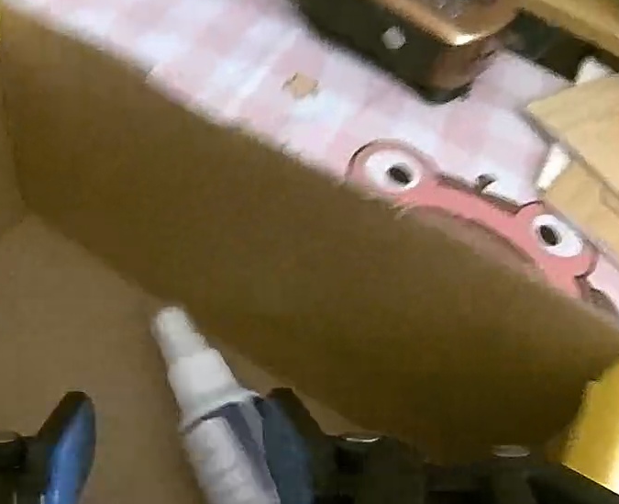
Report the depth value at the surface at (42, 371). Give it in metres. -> About 0.250 m.
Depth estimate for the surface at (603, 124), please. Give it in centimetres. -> About 41.2 cm.
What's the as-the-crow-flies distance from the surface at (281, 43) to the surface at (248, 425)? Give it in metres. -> About 0.268 m.
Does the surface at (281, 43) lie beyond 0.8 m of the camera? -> No.
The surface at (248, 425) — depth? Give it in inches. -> About 8.5 in.
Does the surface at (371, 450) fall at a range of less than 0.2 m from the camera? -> Yes.
